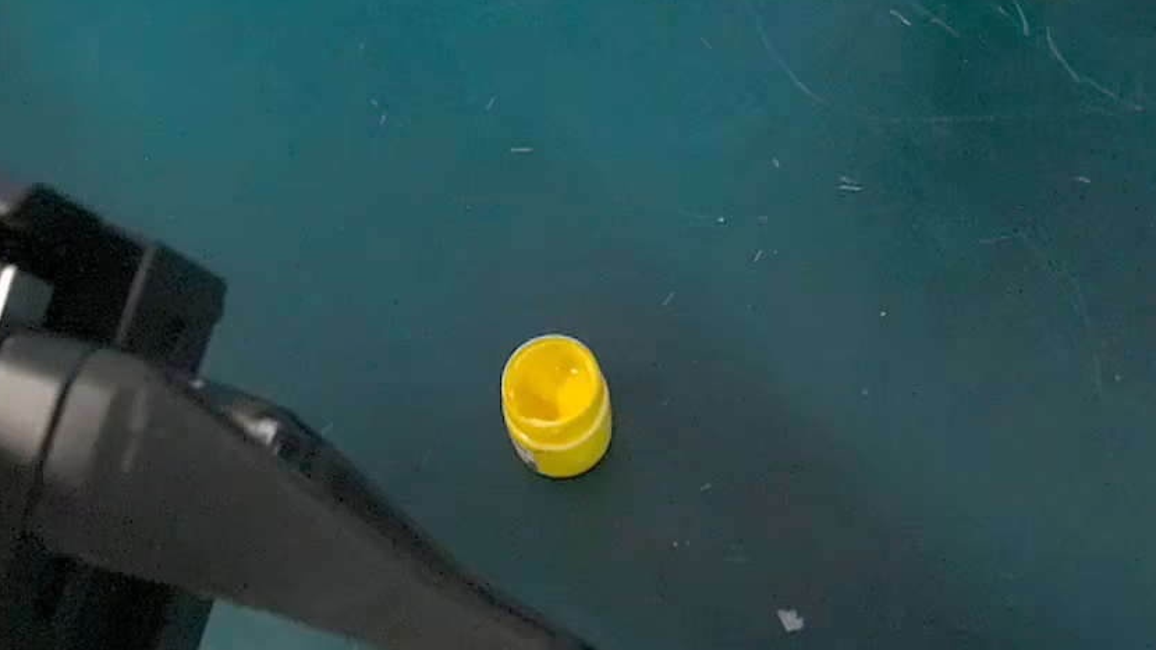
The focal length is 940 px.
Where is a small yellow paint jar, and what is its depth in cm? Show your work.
Pixel: (553, 376)
Edge pixels: (502, 405), (609, 405)
Size in pixels = 609 − 502 = 107 px
Real size ≈ 3.2 cm
Distance = focal length × real size ÷ size in pixels = 940 × 3.2 ÷ 107 = 28.1 cm
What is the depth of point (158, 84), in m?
0.43
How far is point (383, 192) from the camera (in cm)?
37.4
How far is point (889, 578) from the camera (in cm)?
27.1
